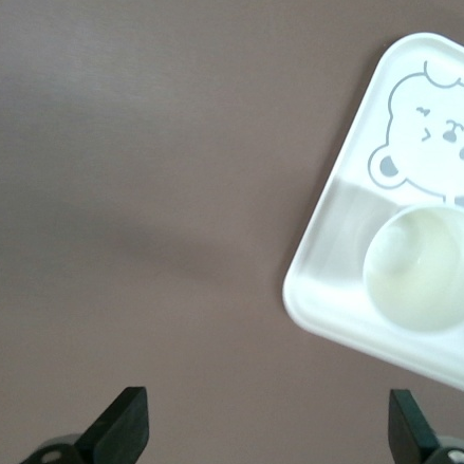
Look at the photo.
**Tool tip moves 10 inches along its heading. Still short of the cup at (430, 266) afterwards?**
nope

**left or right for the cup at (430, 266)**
right

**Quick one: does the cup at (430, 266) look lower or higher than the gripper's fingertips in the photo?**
higher

